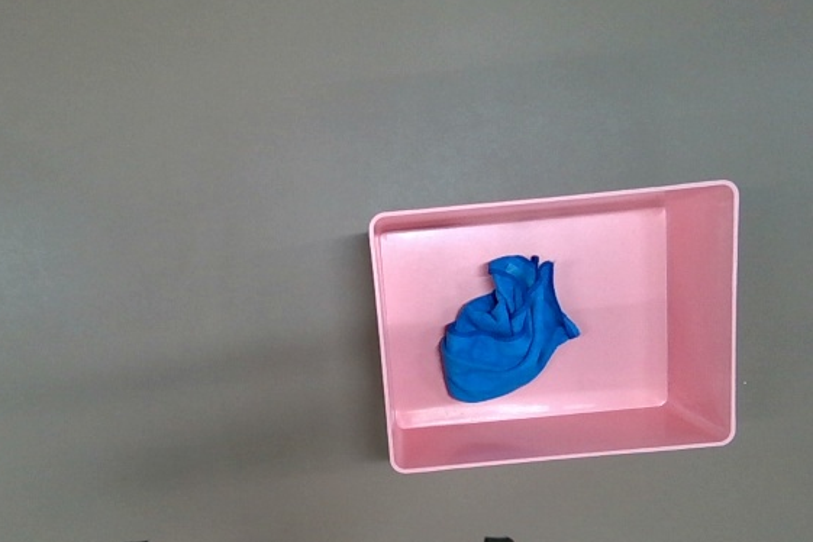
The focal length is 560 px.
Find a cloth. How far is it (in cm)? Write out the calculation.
Pixel: (503, 334)
Endpoints: (441, 350), (558, 304)
Size in the image = √((558 - 441)² + (350 - 304)²) = 126 px
Actual size ≈ 12.9 cm
Distance from the camera = focal length · actual size / size in the image = 560 · 12.9 / 126 = 57.3 cm
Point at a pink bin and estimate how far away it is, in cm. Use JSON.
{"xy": [555, 205], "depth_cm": 52.8}
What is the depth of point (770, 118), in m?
0.556
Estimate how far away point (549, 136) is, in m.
0.565
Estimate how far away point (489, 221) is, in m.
0.572
